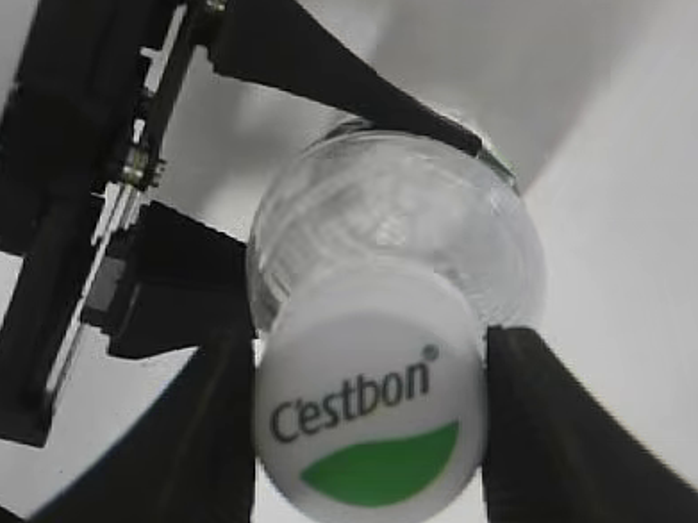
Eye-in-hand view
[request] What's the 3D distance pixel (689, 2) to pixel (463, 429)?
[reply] 191 mm
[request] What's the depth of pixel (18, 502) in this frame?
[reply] 326 mm
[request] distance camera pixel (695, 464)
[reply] 288 mm
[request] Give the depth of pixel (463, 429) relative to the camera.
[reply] 106 mm
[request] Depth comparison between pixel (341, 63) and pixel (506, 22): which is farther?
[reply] pixel (506, 22)
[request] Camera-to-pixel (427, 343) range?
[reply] 104 mm
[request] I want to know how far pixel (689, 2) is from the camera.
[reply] 248 mm
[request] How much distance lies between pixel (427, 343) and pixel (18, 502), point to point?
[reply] 267 mm
